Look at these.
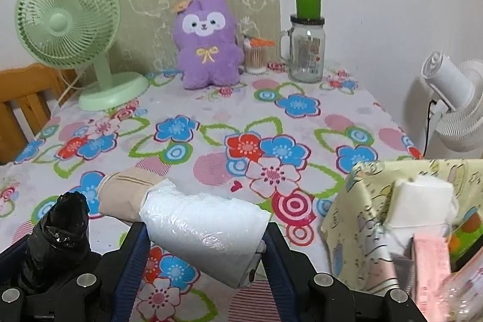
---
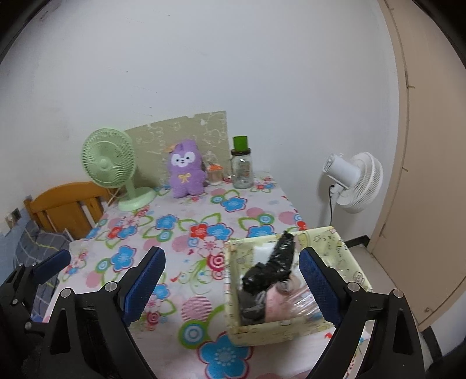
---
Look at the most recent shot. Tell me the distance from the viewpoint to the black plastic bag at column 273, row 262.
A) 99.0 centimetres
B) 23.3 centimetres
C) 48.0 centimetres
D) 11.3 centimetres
B) 23.3 centimetres
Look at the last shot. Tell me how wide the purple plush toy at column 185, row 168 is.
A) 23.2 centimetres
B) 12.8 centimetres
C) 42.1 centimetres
B) 12.8 centimetres
